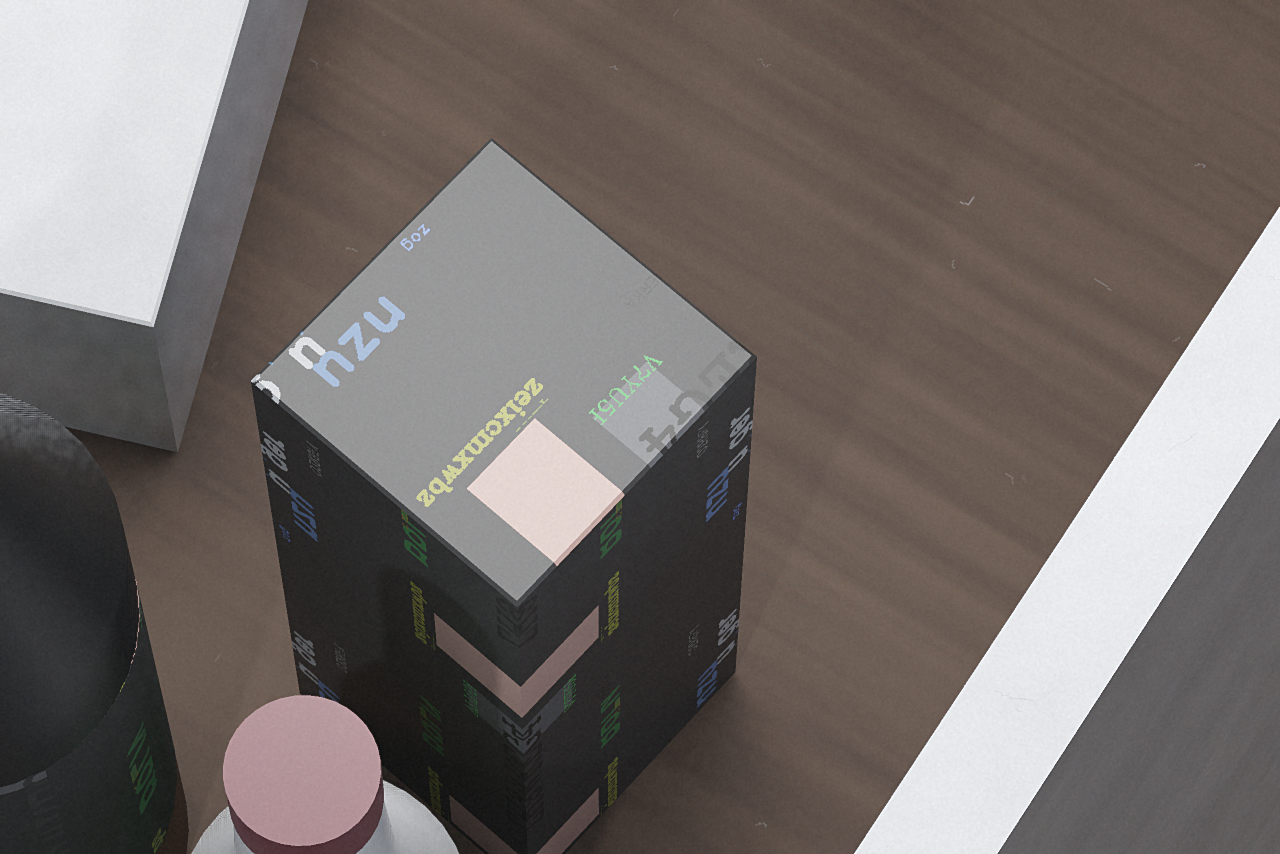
How far away from the viewer does the box at <510, 506> sit? Round it.
Answer:
1.1 m.
Determine whether the spot at <259, 126> or the spot at <299, 703> is closer to the camera.
Answer:
The spot at <299, 703>.
At what distance from the camera does the spot at <251, 1> appear? Round it.
Answer:
1.3 m.
3 m: is the spot at <159, 48> farther than that from the camera? True or false?
Answer:
False.
Give me the range from the camera to the spot at <146, 29>. Round it.
Answer:
1.3 m.
The spot at <515, 718>: less than 0.5 m from camera? True or false?
Answer:
False.
Depth reading at the spot at <35, 834>? Round it.
Answer:
1.2 m.
Determine the distance from the spot at <515, 718> to the spot at <159, 48>. Round it.
Answer:
0.2 m.
